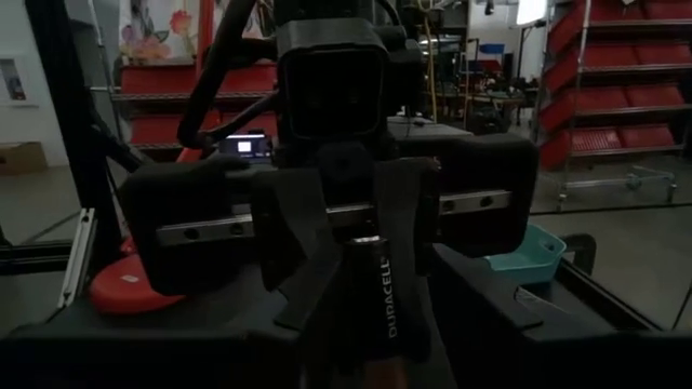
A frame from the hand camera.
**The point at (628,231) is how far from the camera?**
about 2.54 meters

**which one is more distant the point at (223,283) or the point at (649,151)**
the point at (649,151)

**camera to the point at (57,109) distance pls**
about 0.50 meters

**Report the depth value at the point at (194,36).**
about 2.12 meters

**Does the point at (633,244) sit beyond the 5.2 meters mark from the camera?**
no

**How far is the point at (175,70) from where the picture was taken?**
about 2.24 meters

